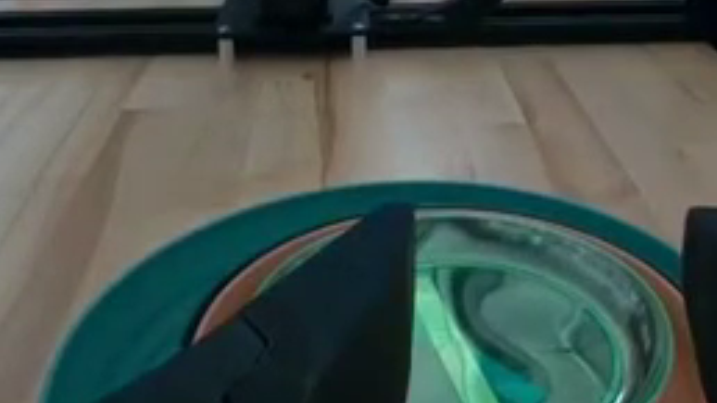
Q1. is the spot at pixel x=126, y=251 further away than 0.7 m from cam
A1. No

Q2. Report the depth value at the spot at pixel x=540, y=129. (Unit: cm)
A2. About 61.6 cm

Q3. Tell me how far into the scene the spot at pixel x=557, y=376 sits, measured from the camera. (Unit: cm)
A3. About 33.5 cm

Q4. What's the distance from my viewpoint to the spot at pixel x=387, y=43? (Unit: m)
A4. About 0.781 m

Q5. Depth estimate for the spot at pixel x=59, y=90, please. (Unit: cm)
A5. About 71.0 cm

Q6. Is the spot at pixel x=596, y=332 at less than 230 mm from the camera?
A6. No

